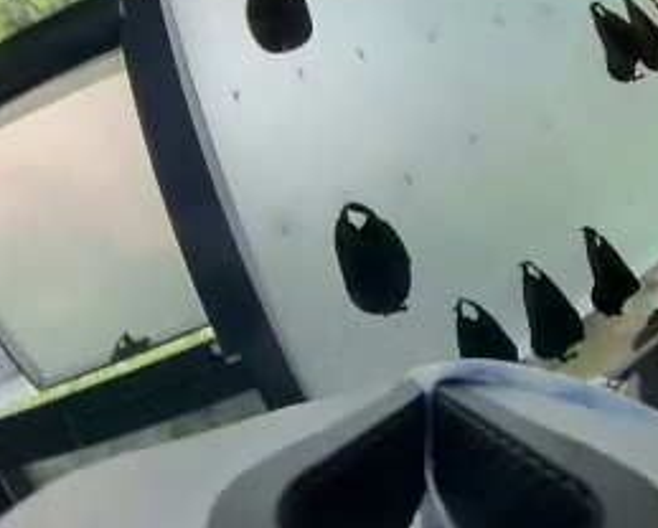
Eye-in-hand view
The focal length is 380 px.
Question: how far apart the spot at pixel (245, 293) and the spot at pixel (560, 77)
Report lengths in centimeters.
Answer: ~95.6cm

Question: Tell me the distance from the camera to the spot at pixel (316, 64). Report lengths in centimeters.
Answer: ~81.2cm

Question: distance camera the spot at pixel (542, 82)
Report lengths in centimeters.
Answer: ~82.7cm

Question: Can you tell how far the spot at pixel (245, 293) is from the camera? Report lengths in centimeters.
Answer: ~75.1cm

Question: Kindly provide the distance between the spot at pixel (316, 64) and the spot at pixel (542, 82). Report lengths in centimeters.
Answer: ~59.6cm

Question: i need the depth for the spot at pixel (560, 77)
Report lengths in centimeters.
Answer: ~82.7cm

